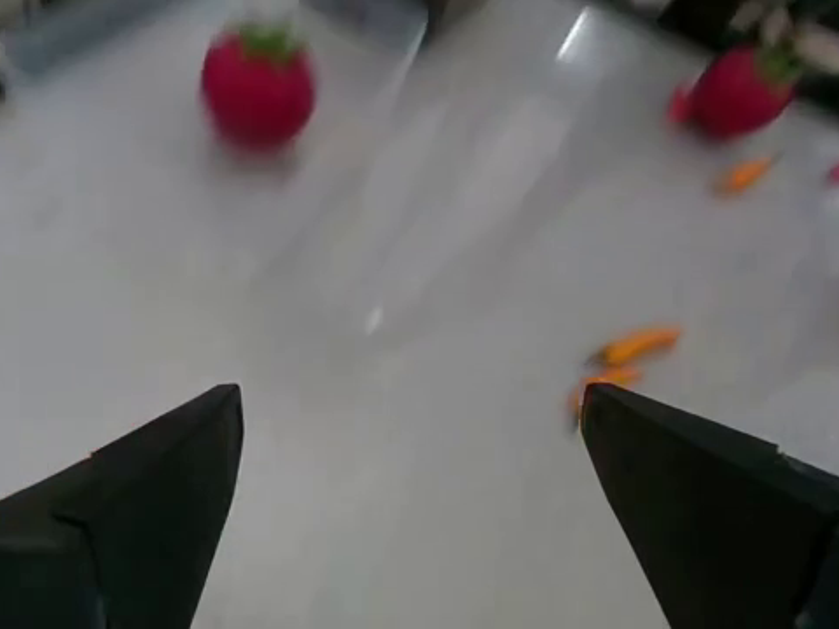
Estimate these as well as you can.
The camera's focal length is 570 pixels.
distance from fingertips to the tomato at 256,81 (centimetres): 25.9
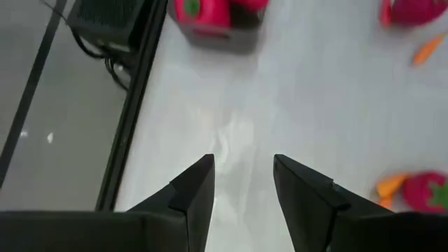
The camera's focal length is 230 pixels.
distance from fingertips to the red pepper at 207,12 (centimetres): 27.4
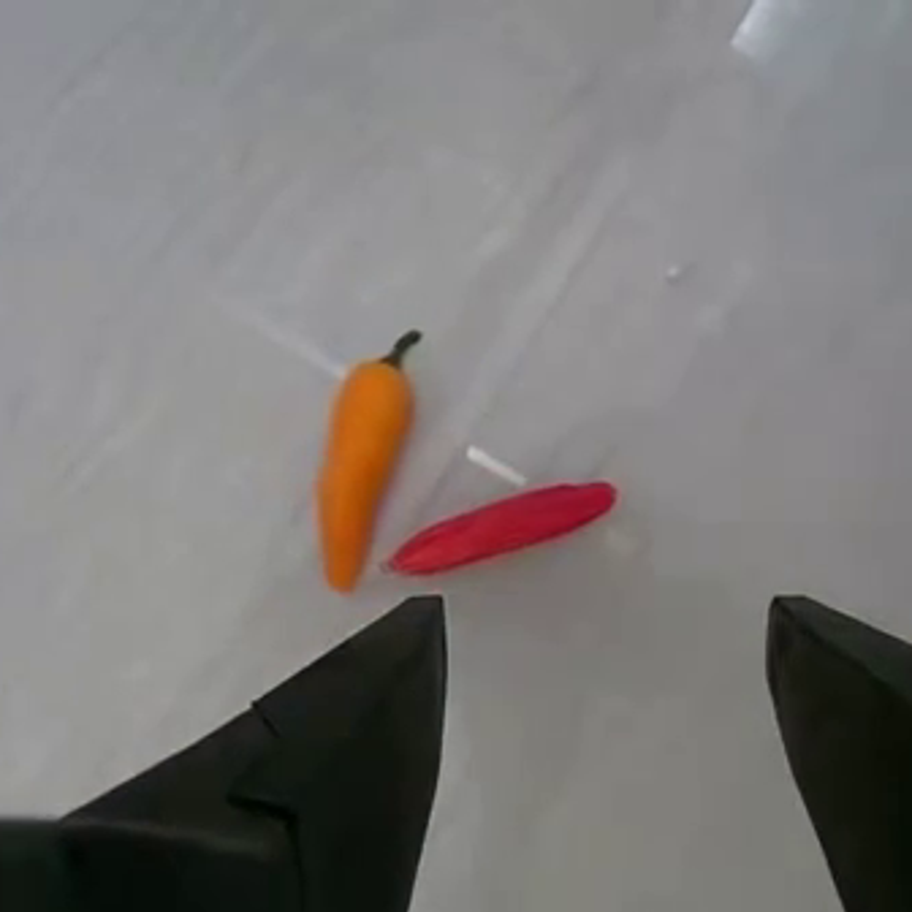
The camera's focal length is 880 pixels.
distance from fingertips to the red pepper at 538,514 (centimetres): 10.6
